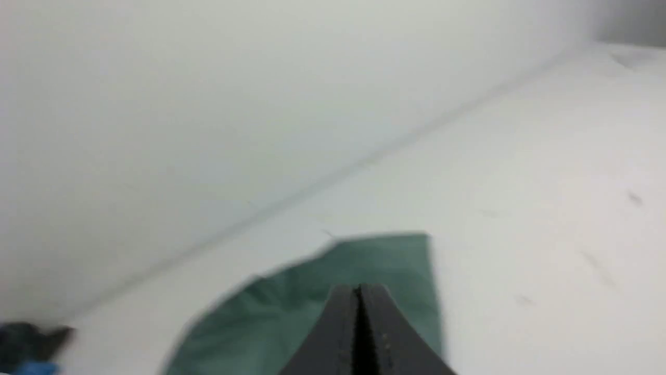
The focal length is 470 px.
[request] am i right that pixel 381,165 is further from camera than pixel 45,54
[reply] Yes.
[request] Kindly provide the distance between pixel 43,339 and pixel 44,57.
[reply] About 52.0 cm.
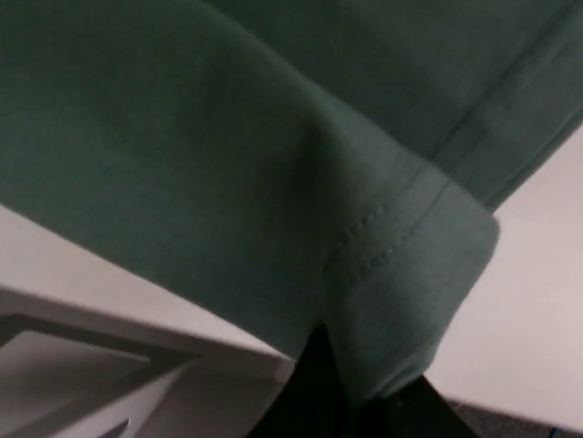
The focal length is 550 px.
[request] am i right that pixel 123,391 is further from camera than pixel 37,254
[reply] Yes.
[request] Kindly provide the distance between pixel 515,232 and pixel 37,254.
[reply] About 16.4 cm.
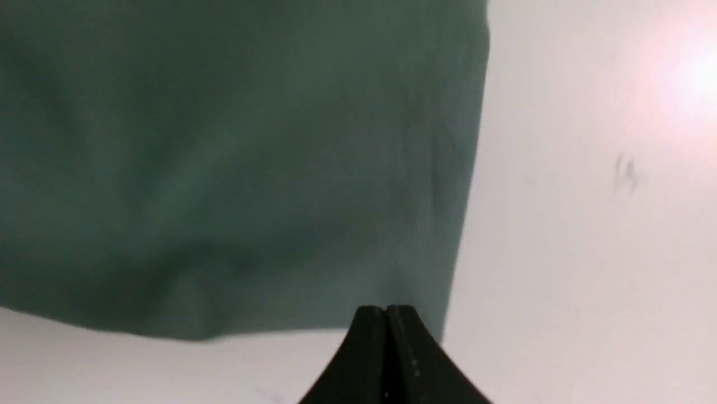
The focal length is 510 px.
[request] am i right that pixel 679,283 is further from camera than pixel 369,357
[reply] Yes.
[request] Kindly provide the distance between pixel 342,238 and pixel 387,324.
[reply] About 12.8 cm.
